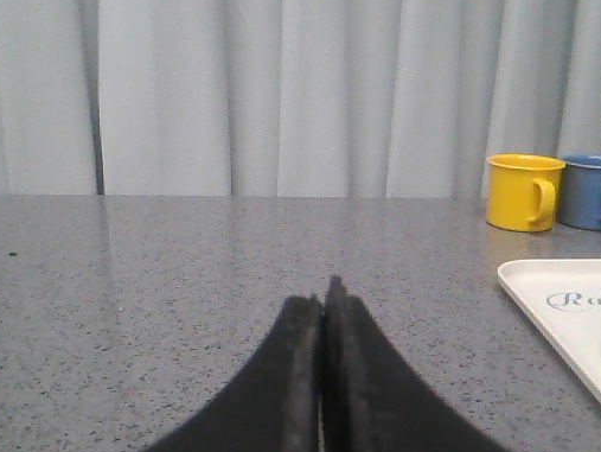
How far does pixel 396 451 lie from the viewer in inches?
2.60

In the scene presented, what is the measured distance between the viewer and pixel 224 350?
35.7 centimetres

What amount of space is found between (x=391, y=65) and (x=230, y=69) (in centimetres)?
19.1

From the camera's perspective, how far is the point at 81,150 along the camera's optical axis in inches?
27.70

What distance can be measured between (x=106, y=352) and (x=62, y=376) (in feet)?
0.097

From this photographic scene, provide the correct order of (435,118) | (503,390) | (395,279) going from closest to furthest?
(503,390)
(395,279)
(435,118)

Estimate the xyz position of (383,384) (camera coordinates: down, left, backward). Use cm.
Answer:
(2.3, -1.2, -8.3)

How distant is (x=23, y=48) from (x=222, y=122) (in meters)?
0.231

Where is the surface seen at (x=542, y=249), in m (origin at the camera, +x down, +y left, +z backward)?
(0.022, -0.224, -0.532)

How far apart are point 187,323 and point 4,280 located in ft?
0.568

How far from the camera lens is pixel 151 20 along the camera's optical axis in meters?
0.656

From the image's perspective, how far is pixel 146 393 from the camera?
31.4 centimetres

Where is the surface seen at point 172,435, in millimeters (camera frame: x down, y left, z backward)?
(24, 15, -70)

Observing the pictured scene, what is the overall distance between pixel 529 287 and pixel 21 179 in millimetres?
582

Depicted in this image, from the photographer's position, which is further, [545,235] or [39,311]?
[545,235]

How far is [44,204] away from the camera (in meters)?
0.685

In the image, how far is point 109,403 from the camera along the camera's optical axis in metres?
0.306

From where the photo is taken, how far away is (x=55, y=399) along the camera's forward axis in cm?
31.1

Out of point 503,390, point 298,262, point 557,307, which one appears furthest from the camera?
point 298,262

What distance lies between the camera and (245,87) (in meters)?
0.694

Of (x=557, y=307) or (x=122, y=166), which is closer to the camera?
(x=557, y=307)

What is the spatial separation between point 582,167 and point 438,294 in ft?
0.839

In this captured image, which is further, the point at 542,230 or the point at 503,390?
the point at 542,230
